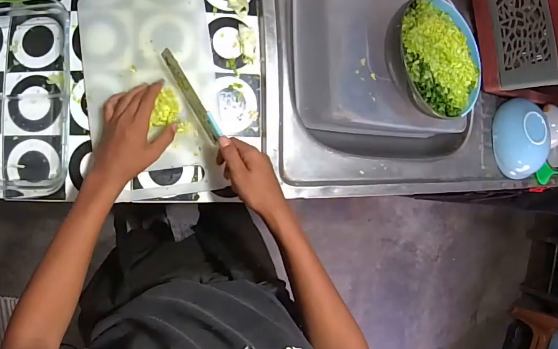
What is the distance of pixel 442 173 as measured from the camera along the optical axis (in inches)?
30.04

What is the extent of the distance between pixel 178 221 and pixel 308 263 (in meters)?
0.934

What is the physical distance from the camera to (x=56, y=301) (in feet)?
1.121

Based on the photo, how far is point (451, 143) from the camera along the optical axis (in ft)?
2.552

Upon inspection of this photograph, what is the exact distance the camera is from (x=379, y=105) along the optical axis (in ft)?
2.135

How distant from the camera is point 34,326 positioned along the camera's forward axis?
0.308 meters

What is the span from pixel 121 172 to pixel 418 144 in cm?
55.8

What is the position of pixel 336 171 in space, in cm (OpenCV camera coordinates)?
(10.1, -0.5, 65.9)

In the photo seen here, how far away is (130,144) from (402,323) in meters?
1.794

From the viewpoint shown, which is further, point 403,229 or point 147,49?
point 403,229

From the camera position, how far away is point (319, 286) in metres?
0.457

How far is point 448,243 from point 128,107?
1.874 m

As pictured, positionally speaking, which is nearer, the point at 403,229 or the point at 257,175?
the point at 257,175

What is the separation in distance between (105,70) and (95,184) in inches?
7.38

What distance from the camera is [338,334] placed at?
42.9 centimetres

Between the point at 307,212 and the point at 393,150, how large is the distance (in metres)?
0.871

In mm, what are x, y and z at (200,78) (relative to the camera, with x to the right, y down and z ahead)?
(-117, -148, 567)

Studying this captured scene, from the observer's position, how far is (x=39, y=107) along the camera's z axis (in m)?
0.473

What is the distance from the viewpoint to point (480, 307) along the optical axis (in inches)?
85.44

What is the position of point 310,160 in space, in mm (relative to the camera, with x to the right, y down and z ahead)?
(54, -22, 643)
